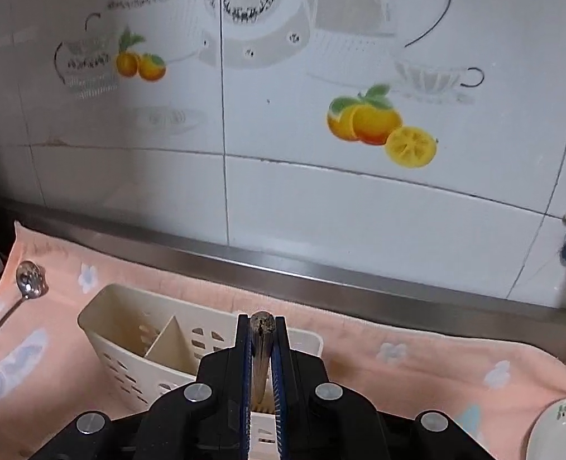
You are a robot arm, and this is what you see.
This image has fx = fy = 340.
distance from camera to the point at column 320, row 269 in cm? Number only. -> 36.4
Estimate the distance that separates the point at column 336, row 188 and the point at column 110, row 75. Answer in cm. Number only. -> 27.1
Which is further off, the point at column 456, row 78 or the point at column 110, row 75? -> point at column 110, row 75
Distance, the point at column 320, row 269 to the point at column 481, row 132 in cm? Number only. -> 21.3
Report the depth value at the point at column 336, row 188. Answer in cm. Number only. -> 32.2
